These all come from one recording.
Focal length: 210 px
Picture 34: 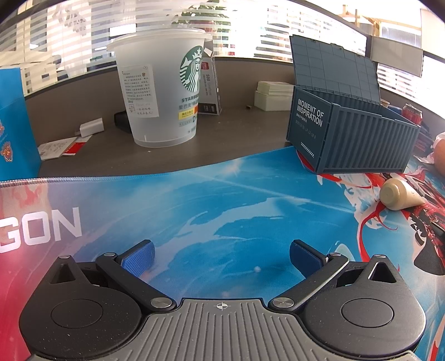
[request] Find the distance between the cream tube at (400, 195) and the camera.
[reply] Looking through the camera, the cream tube at (400, 195) is about 17.6cm away.
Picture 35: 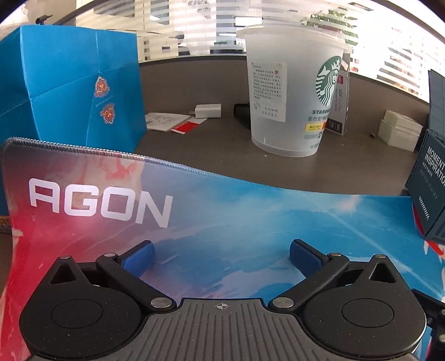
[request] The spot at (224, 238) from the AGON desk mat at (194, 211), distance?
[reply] As the crow flies, the spot at (224, 238) to the AGON desk mat at (194, 211) is 3.7cm.
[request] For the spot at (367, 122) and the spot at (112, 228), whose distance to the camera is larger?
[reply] Of the spot at (367, 122) and the spot at (112, 228), the one with the larger depth is the spot at (367, 122).
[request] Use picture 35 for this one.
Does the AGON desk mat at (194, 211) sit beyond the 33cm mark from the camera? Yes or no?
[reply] no
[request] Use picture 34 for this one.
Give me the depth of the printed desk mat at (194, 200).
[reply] Relative to the camera, the printed desk mat at (194, 200) sits at a depth of 20.7cm.
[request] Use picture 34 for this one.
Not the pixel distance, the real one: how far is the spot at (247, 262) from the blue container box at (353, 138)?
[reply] Measured point to point, the spot at (247, 262) and the blue container box at (353, 138) are 21.0cm apart.
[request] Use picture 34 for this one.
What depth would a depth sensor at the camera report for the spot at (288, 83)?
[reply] Looking through the camera, the spot at (288, 83) is about 51.9cm away.
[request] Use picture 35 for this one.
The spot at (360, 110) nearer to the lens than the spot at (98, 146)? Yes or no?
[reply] no
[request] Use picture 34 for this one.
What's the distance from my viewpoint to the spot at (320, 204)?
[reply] Along the camera's viewing axis, the spot at (320, 204) is 20.7cm out.
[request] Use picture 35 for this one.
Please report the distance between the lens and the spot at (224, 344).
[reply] The distance between the camera and the spot at (224, 344) comes out to 4.1cm.
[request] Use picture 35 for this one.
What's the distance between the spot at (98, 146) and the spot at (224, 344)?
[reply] The vector from the spot at (98, 146) to the spot at (224, 344) has a length of 22.8cm.
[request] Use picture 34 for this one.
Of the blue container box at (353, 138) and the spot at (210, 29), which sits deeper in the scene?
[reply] From the camera's viewpoint, the farther of the blue container box at (353, 138) and the spot at (210, 29) is the spot at (210, 29).
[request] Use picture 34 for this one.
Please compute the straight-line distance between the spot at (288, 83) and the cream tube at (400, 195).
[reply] Going straight from the spot at (288, 83) to the cream tube at (400, 195) covers 46.8cm.
